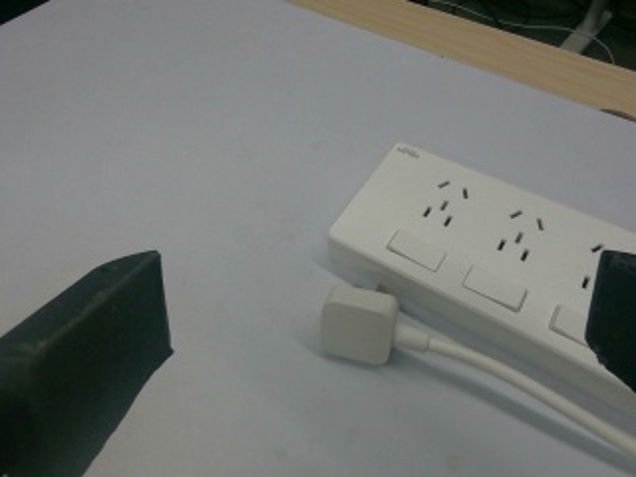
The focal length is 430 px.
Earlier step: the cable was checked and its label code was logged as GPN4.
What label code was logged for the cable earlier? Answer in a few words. GPN4
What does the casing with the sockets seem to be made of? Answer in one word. Plastic
Can you tell how far the power strip seen at (499, 269) is from the camera in cm? Write numbers in words. Twenty-two centimetres
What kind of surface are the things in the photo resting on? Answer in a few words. a pale, flat tabletop
Now find how far the small white plug seen at (358, 324) is from the surface at (424, 36). [cm] Write numbers in words. Thirty-five centimetres
How far does the camera sit from the surface at (424, 36) in cm? Write numbers in words. Forty-three centimetres
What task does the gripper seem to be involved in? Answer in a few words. handling an electrical plug
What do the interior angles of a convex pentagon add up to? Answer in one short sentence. They add up to 540 degrees.
How far does the camera sit from the small white plug seen at (358, 324) in cm? Write numbers in words. Twenty-one centimetres
